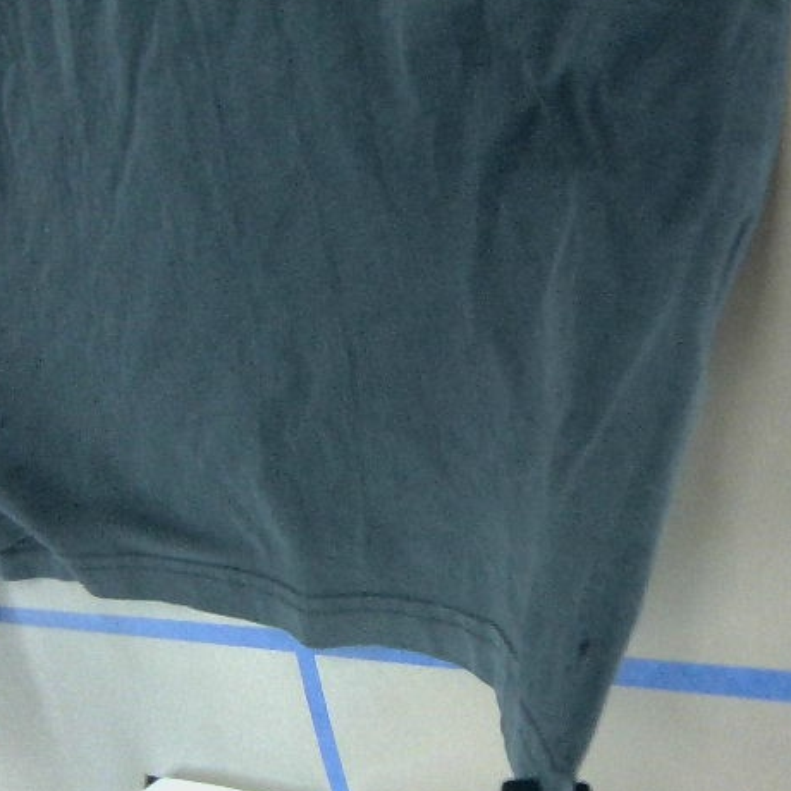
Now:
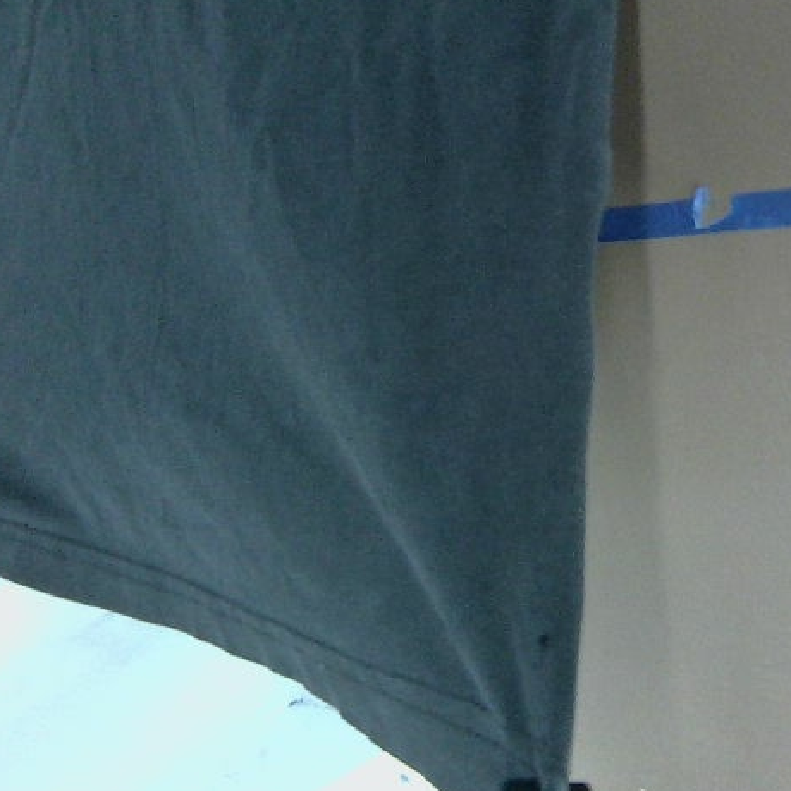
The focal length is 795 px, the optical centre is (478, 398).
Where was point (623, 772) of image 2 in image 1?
out of view
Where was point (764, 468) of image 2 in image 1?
out of view
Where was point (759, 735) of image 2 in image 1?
out of view
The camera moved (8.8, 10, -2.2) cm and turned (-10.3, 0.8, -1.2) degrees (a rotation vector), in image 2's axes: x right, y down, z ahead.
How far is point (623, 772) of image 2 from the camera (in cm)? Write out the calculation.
Match in image 1: out of view, so can't triangulate
Depth by eye ≈ 31.4 cm
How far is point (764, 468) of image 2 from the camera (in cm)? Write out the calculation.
Match in image 1: out of view, so can't triangulate
Depth by eye ≈ 24.1 cm
